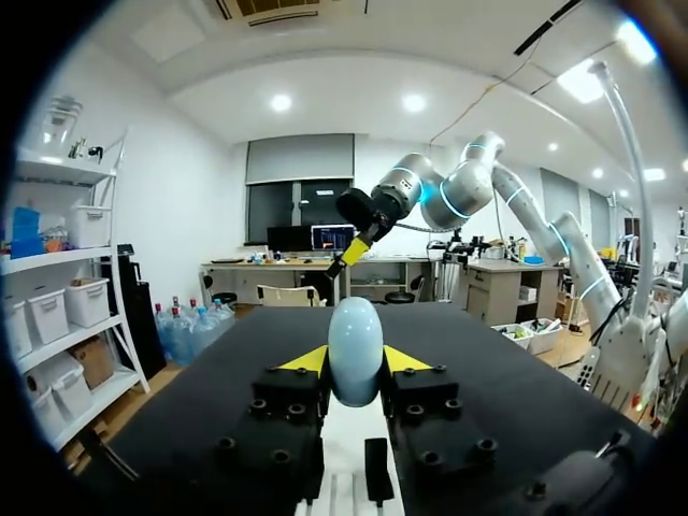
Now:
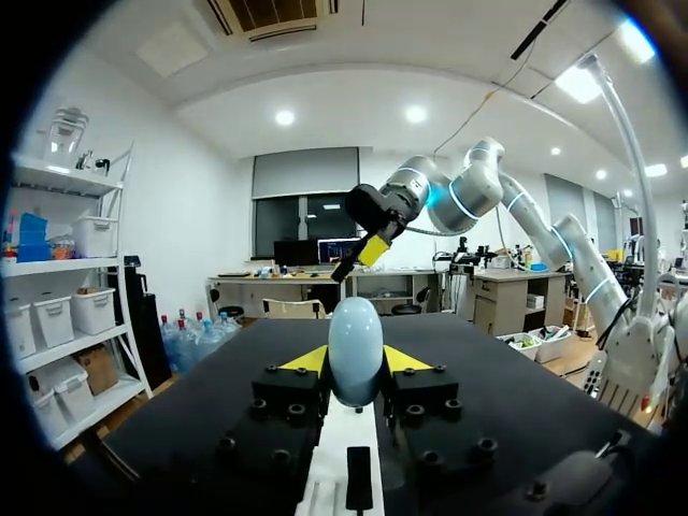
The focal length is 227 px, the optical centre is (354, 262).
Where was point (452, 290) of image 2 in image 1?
[445, 279]
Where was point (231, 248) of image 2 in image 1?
[224, 234]
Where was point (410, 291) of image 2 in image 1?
[403, 279]
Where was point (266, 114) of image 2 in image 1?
[261, 100]
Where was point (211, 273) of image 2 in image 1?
[204, 259]
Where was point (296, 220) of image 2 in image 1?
[289, 206]
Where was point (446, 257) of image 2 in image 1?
[440, 246]
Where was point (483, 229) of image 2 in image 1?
[478, 219]
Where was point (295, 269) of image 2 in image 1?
[288, 255]
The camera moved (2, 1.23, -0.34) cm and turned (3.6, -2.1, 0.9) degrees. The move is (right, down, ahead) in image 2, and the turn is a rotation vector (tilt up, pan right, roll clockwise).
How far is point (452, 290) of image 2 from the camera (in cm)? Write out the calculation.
Same point in image 1: (445, 279)
Lens distortion: too large to triangulate
Depth ≈ 238.4 cm
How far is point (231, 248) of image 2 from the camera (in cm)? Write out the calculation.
Same point in image 1: (224, 234)
Lens distortion: too large to triangulate
Depth ≈ 286.4 cm
